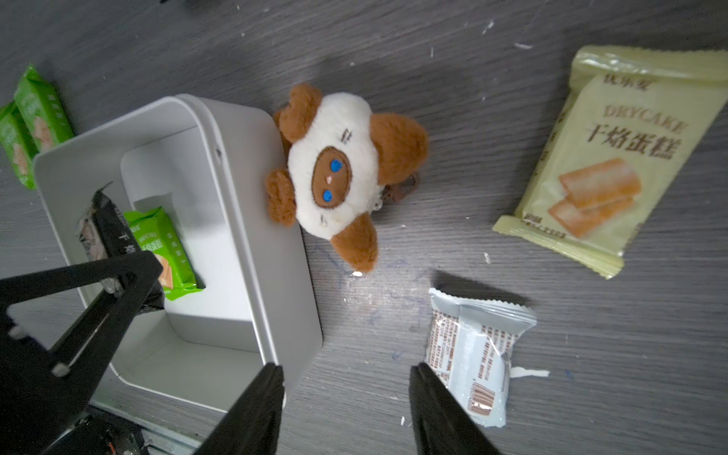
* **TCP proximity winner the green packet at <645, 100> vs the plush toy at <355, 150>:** the plush toy
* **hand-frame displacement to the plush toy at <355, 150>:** left: 0.1 cm, up: 6.5 cm and forward: 6.1 cm
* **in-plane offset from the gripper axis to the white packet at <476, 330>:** right: 6.8 cm and down: 2.4 cm
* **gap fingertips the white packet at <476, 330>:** 8.3 cm
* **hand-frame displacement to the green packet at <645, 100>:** right: 11.1 cm, up: 8.5 cm and forward: 4.7 cm
